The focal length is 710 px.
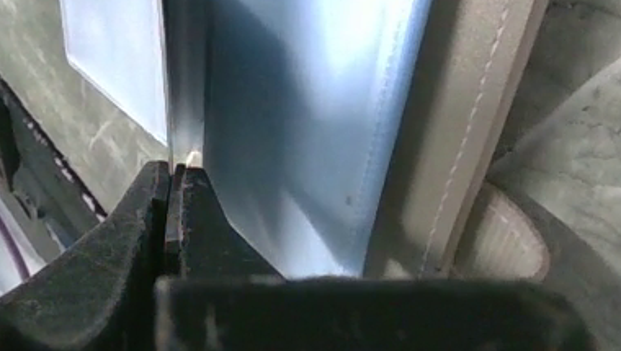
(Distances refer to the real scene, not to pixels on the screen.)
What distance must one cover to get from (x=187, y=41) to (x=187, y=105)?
0.017 m

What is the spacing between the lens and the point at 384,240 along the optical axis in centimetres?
13.6

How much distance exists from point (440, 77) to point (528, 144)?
19 millimetres

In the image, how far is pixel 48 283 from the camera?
84 millimetres

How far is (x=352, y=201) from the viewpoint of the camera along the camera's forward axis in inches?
5.03

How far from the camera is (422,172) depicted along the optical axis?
0.122 m

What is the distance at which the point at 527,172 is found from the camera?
122 millimetres

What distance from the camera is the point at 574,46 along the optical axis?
105 mm

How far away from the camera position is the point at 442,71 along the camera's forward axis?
111mm

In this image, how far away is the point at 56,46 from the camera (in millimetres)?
273

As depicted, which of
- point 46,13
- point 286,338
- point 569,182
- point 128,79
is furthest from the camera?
point 46,13

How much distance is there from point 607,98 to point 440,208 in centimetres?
3.1

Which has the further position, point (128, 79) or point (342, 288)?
point (128, 79)

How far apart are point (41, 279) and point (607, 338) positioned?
9.0 centimetres

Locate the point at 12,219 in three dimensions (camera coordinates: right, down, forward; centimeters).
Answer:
(-20.6, 3.2, 47.3)

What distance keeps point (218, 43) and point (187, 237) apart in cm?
6.2

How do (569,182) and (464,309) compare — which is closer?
(464,309)

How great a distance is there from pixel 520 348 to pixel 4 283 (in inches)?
26.68

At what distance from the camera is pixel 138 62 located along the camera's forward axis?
17.6cm

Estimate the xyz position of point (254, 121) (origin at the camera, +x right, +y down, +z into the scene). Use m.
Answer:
(-0.012, -0.011, 0.147)

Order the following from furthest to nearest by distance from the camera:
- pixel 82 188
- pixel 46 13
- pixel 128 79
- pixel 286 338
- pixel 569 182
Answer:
1. pixel 82 188
2. pixel 46 13
3. pixel 128 79
4. pixel 569 182
5. pixel 286 338

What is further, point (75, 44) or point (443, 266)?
point (75, 44)

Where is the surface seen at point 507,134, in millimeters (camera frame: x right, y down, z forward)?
(31, -7, 121)
